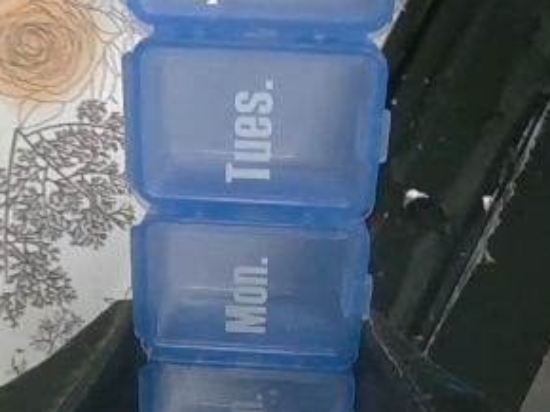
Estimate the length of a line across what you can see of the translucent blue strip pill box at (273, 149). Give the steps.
Actual size ≈ 4.1 cm
Endpoints: (128, 149), (385, 149)
Size in the image = 385 - 128 = 257 px
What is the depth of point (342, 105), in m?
0.114
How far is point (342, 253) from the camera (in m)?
0.124
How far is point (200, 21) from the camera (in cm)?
10.9
